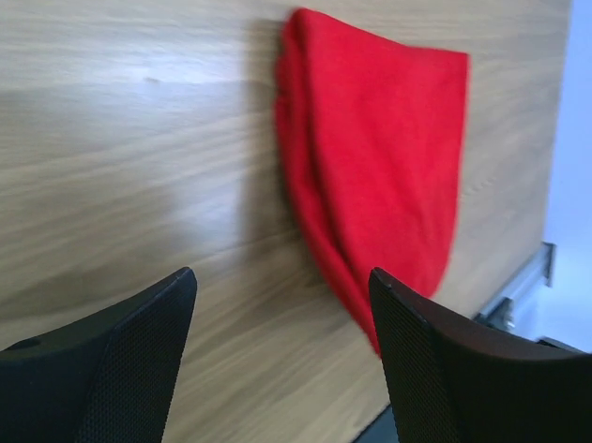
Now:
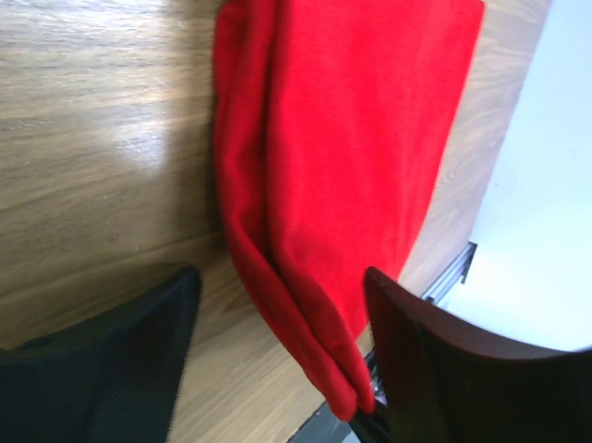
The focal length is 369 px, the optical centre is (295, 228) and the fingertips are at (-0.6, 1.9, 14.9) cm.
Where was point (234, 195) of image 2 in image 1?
[304, 202]
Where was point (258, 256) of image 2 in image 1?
[328, 244]
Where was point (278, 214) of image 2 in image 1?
[333, 215]
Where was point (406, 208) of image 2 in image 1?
[430, 209]
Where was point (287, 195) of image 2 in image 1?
[336, 203]
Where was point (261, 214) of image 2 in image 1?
[325, 214]
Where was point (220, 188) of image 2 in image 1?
[293, 200]
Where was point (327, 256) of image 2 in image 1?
[372, 246]
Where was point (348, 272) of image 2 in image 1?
[392, 259]
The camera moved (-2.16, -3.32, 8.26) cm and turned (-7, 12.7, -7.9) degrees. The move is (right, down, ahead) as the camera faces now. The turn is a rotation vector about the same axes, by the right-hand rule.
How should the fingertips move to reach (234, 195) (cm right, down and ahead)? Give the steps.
Match in image 1: (304, 202)
Lens distortion: small
With the camera's turn undone = (304, 202) rotated by (7, -12.7, 7.9) degrees = (228, 151)
Parallax in y = 151 - 195 = -44 px
Pixels from centre = 151 - 228 = -77 px
Depth = (focal length * move down - pixels from centre * move ahead) / parallax = (369 * (-3.32) - (-77) * 8.26) / (-44) = (-1225.08 - (-636.02)) / (-44) = -589.06 / (-44) = 13.4 cm
Right of the camera = (x - centre x) * depth / focal length = (234 - 295) * 13.4 / 369 = -2.2 cm
Down from the camera = (y - centre y) * depth / focal length = (195 - 228) * 13.4 / 369 = -1.2 cm
Offset = (right, down, depth) - fingertips = (-2.2, -1.2, 13.4) - (-0.6, 1.9, 14.9) = (-1.6, -3.1, -1.5) cm
Between the fingers? no
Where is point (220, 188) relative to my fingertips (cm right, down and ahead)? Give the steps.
Match in image 1: (293, 200)
Lens distortion: small
With the camera's turn undone = (293, 200) rotated by (7, -12.7, 7.9) degrees = (216, 147)
Parallax in y = 147 - 188 = -41 px
Pixels from centre = 147 - 228 = -81 px
Depth = (focal length * move down - pixels from centre * move ahead) / parallax = (369 * (-3.32) - (-81) * 8.26) / (-41) = (-1225.08 - (-669.06)) / (-41) = -556.02 / (-41) = 13.6 cm
Right of the camera = (x - centre x) * depth / focal length = (220 - 295) * 13.6 / 369 = -2.8 cm
Down from the camera = (y - centre y) * depth / focal length = (188 - 228) * 13.6 / 369 = -1.5 cm
Offset = (right, down, depth) - fingertips = (-2.8, -1.5, 13.6) - (-0.6, 1.9, 14.9) = (-2.2, -3.4, -1.3) cm
Between the fingers? no
